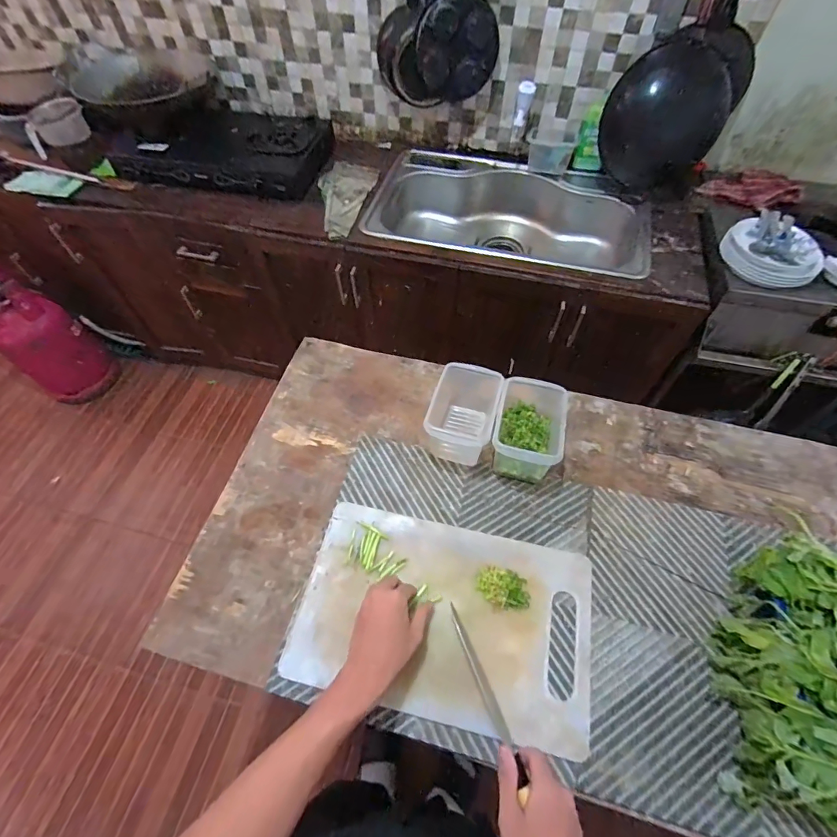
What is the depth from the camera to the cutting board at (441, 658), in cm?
59.4
